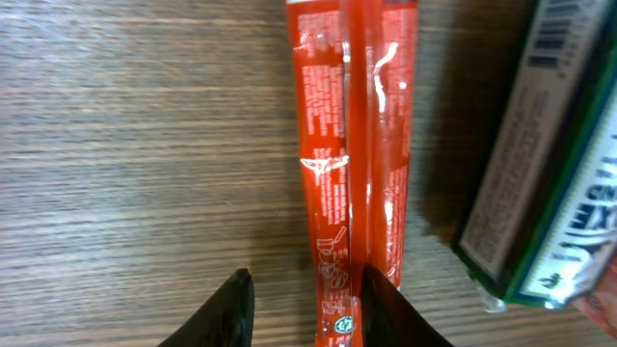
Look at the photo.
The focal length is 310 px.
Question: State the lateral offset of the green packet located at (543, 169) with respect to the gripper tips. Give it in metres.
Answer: For the green packet located at (543, 169): 0.058 m to the right.

